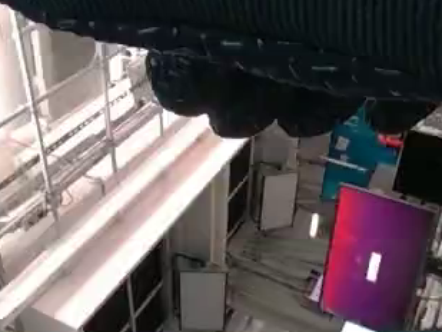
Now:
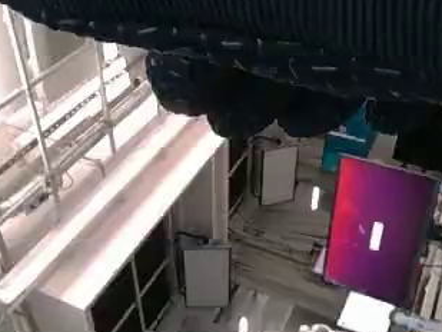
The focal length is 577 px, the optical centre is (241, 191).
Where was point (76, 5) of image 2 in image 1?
on the gripper
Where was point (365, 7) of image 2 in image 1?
on the gripper
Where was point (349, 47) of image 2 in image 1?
on the gripper
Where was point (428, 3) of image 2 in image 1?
on the gripper
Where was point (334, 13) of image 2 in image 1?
on the gripper
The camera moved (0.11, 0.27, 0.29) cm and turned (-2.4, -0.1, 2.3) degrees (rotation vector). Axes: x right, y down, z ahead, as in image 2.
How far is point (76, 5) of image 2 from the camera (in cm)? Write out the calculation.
Same point in image 1: it moves with the camera, so can't triangulate
Depth by eye: about 8.1 cm
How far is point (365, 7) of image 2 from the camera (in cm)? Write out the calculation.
Same point in image 1: it moves with the camera, so can't triangulate
Depth by eye: about 6.4 cm
